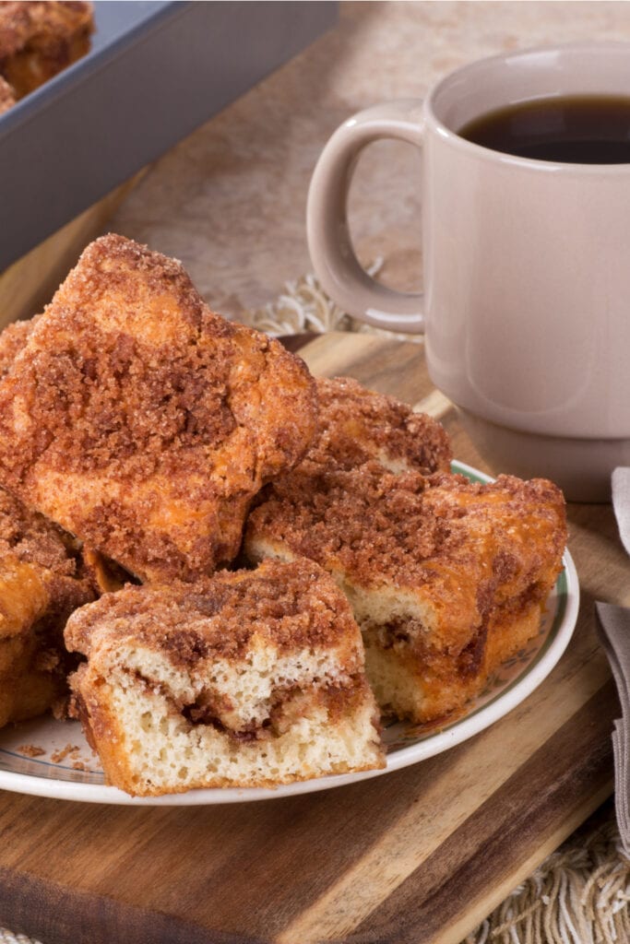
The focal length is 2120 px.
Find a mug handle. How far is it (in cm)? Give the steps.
Position in the image: (337, 226)
Edges: (359, 112), (359, 318)
Size in the image = 318 - 112 = 206 px
Real size: about 6.1 cm
Depth = focal length * real size / size in the image = 2120 * 6.1 / 206 = 62.8 cm
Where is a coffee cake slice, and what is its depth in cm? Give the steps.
Position in the image: (423, 572)
Edges: (262, 503), (540, 622)
Size in the image = sqrt((540 - 262)^2 + (622 - 503)^2) = 302 px
Real size: about 7.2 cm
Depth = focal length * real size / size in the image = 2120 * 7.2 / 302 = 50.5 cm
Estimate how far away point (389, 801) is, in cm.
49.5
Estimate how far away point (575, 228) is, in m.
0.552
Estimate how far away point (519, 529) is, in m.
0.511
